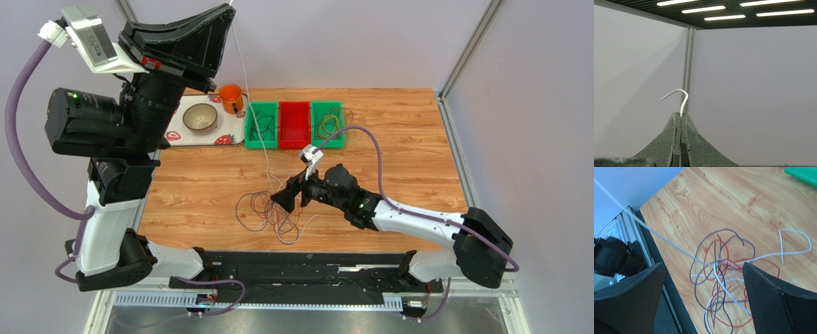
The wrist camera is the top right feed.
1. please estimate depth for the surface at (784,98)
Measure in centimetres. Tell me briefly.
The z-distance from the camera to the surface at (784,98) is 82.5 cm.
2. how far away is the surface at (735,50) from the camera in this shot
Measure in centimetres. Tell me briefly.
The depth of the surface at (735,50) is 94.0 cm.
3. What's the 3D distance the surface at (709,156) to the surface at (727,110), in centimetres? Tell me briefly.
Straight-line distance, the surface at (709,156) to the surface at (727,110): 86.4 cm.
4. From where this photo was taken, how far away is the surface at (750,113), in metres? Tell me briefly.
Measured from the camera, the surface at (750,113) is 0.885 m away.
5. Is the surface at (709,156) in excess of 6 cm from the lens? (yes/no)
Yes
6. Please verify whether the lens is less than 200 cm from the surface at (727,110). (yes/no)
Yes
